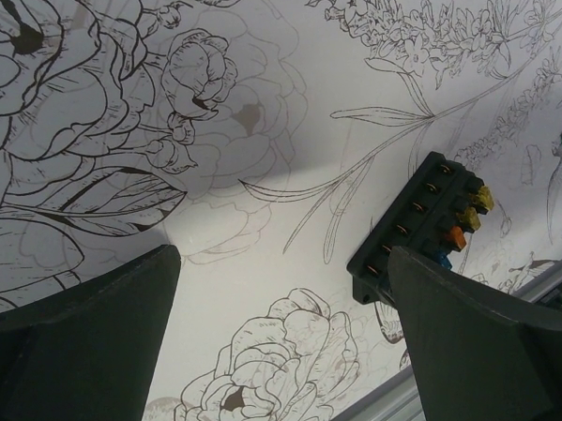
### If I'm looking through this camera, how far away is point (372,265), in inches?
8.6 inches

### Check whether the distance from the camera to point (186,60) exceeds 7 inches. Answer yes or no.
no

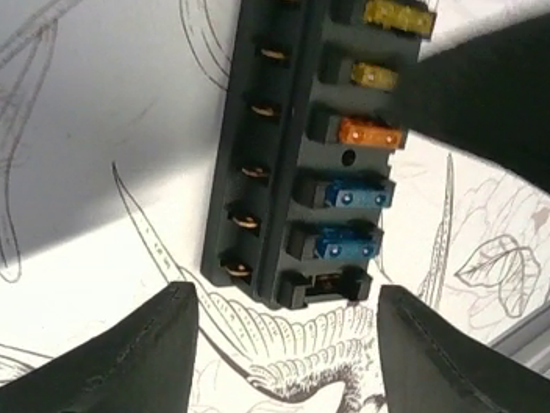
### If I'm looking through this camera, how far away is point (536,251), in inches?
11.4 inches

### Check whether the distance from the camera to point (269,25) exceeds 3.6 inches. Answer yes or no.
yes

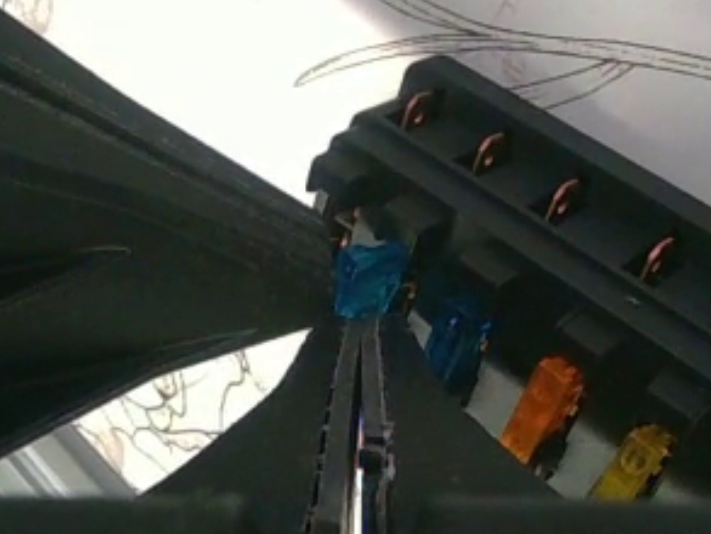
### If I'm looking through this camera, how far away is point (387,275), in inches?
5.8 inches

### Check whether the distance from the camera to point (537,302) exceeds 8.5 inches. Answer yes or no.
no

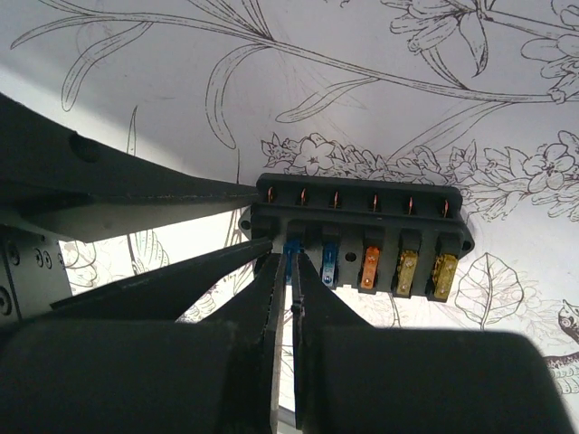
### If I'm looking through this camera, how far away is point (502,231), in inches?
6.6 inches

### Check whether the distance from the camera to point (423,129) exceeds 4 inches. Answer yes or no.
yes

